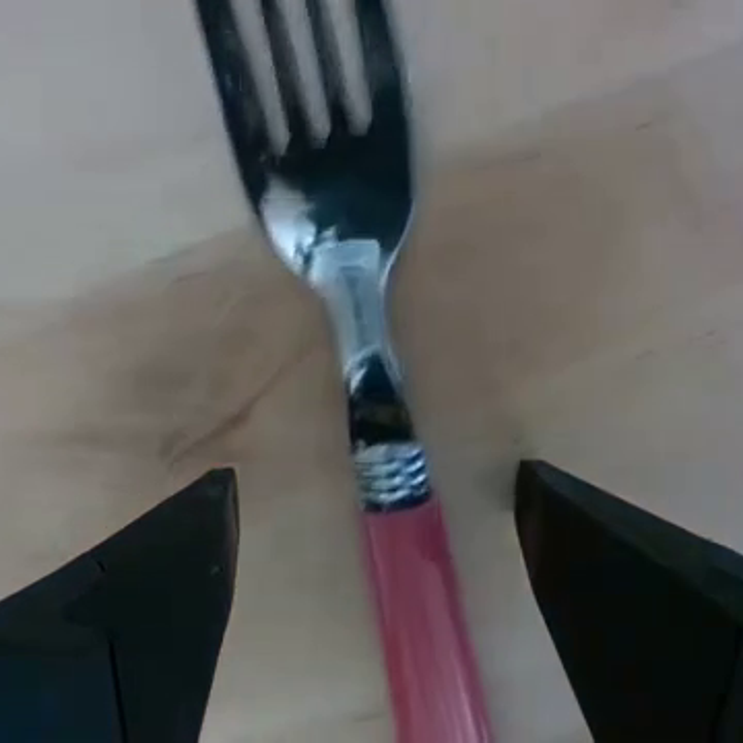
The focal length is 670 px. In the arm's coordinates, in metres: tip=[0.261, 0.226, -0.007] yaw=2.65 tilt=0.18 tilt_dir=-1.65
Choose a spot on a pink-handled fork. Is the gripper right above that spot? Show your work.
Pink-handled fork: at (372, 391)
Going straight down, the gripper lands at: (373, 495)
Error right in the picture ≈ 0.000 m
Error up in the picture ≈ 0.018 m
Picture right, in the arm's axes = (cos(yaw), sin(yaw)) = (cos(2.65), sin(2.65)) = (-0.882, 0.472)
Picture up, in the arm's axes = (-sin(yaw), cos(yaw)) = (-0.472, -0.882)
Move = error right · picture right + error up · picture up = 0.000 · (-0.882, 0.472) + 0.018 · (-0.472, -0.882) = (-0.008, -0.016) m
New position = tip + move = (0.261, 0.226) + (-0.008, -0.016) = (0.253, 0.210) m
Distance to move = √((-0.008)² + (-0.016)²) = 0.018 m
Lined up (within 0.02 m)? 0.018 < 0.02, so yes
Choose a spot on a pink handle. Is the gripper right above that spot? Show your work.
Pink handle: at (417, 609)
Going straight down, the gripper lands at: (373, 495)
Error right in the picture ≈ 0.007 m
Error up in the picture ≈ -0.018 m
Picture right, in the arm's axes = (cos(yaw), sin(yaw)) = (cos(2.65), sin(2.65)) = (-0.882, 0.472)
Picture up, in the arm's axes = (-sin(yaw), cos(yaw)) = (-0.472, -0.882)
Move = error right · picture right + error up · picture up = 0.007 · (-0.882, 0.472) + (-0.018) · (-0.472, -0.882) = (0.002, 0.019) m
New position = tip + move = (0.261, 0.226) + (0.002, 0.019) = (0.263, 0.245) m
Distance to move = √(0.002² + 0.019²) = 0.019 m
Lined up (within 0.02 m)? 0.019 < 0.02, so yes
